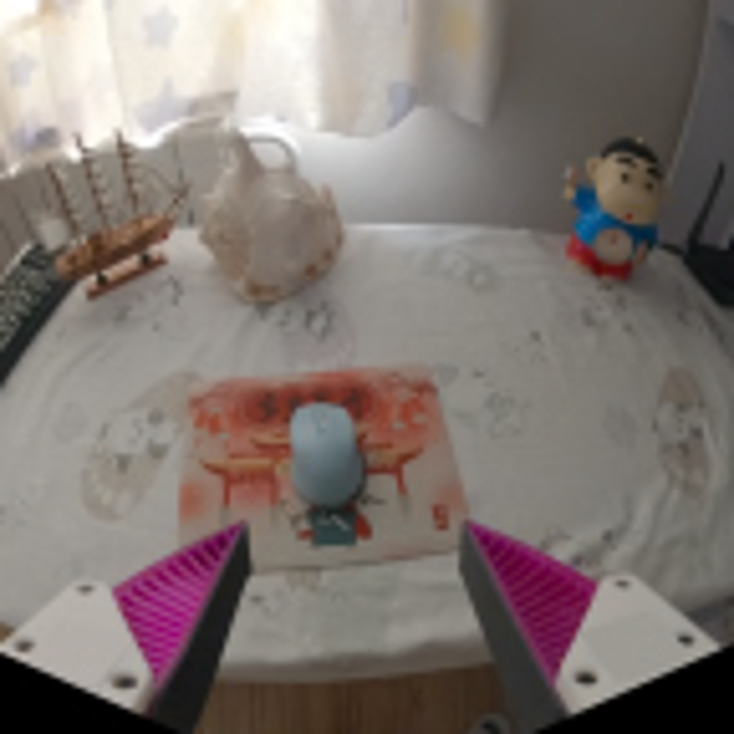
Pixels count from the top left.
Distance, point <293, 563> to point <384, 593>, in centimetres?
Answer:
8 cm
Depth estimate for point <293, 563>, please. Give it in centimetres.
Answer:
35 cm
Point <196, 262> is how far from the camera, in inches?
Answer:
23 in
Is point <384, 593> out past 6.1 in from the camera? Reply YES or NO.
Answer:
YES
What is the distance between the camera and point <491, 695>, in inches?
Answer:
33 in
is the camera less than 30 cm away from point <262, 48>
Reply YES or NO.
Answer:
NO
